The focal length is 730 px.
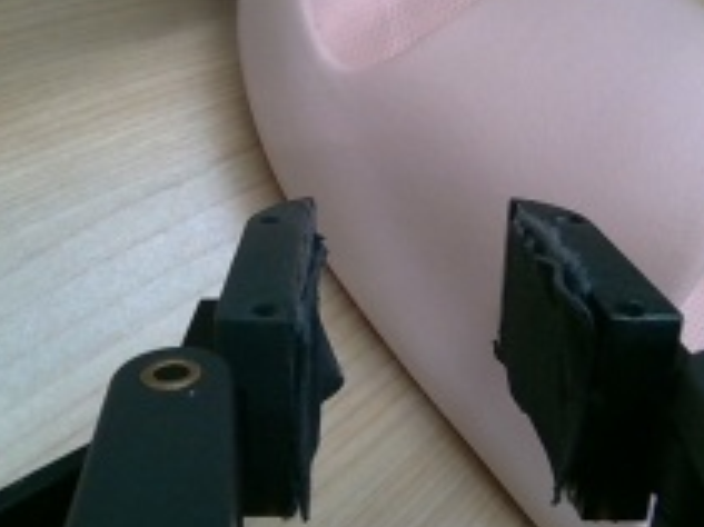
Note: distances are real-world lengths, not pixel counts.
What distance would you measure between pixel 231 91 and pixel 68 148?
0.046m

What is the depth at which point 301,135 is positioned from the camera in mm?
169

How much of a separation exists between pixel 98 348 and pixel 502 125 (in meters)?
0.097

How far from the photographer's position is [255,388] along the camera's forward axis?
0.252ft

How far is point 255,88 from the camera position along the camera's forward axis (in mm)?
178

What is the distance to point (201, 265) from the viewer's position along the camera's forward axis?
6.69 inches

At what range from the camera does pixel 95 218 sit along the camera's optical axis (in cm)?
16.4

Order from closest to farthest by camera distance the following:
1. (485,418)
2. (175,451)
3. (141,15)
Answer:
(175,451), (485,418), (141,15)

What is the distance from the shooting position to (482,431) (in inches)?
6.67

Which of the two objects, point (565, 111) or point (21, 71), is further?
point (21, 71)

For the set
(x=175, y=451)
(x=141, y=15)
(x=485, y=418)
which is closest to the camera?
(x=175, y=451)

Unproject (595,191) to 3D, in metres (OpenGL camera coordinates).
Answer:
(0.047, 0.014, -0.140)

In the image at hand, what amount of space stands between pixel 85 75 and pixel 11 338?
0.068 metres

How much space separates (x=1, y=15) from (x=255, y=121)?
0.216ft

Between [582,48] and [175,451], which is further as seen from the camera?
[582,48]

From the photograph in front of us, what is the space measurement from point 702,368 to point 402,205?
9.1 cm

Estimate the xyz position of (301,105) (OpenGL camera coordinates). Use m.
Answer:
(-0.012, 0.037, -0.168)

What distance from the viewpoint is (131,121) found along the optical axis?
0.176m

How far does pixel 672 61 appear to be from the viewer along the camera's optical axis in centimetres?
14.9

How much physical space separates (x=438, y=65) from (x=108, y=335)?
92 millimetres

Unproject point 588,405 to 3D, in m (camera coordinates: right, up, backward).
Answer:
(0.025, -0.015, -0.079)

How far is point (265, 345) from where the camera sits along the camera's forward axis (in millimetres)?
76

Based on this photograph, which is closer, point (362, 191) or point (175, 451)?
point (175, 451)
